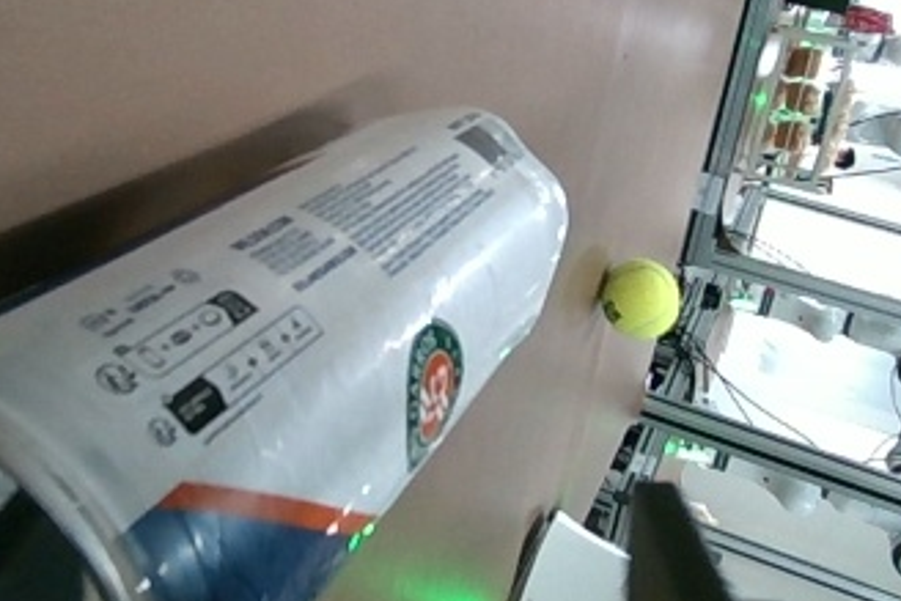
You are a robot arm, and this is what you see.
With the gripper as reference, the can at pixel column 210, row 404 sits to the left.
